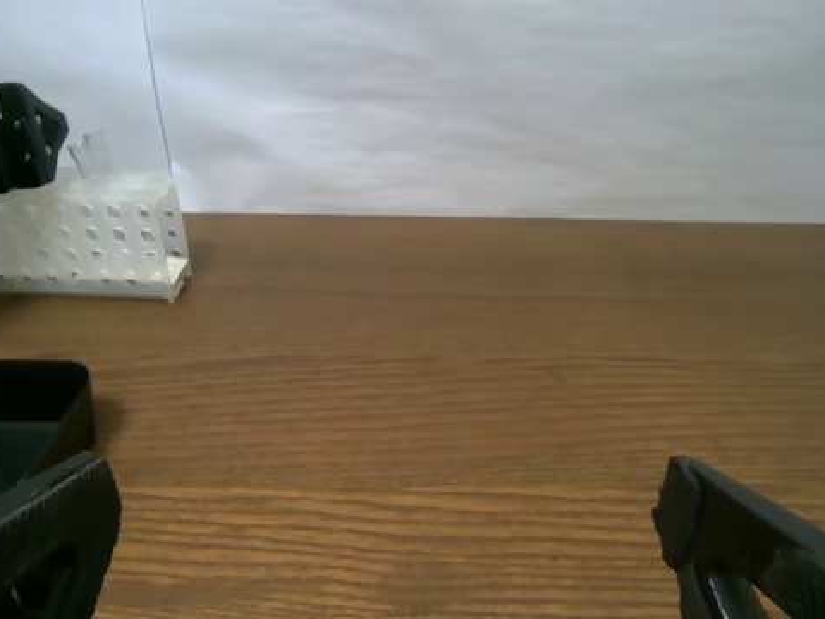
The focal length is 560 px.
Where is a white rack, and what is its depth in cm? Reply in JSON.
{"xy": [76, 238], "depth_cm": 44.3}
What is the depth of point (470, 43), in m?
0.545
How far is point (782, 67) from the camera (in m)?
0.564
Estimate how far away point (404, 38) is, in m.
0.542
